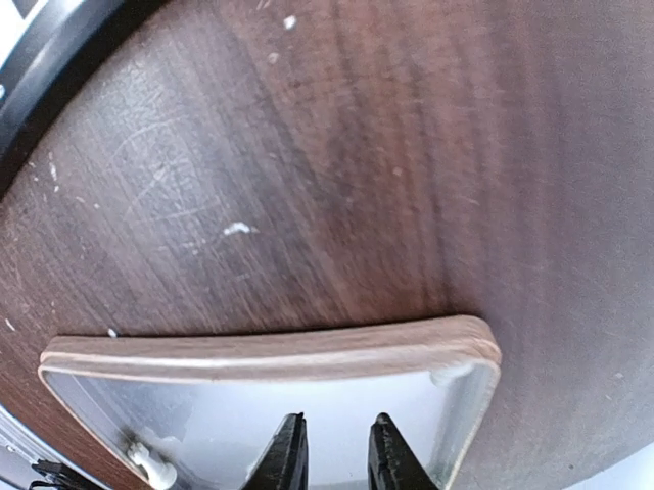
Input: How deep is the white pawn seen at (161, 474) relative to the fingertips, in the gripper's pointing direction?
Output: Approx. 18 millimeters
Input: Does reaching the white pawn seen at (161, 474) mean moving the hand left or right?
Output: Left
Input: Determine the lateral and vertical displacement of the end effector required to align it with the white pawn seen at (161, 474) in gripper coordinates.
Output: Left: 94 millimeters, down: 86 millimeters
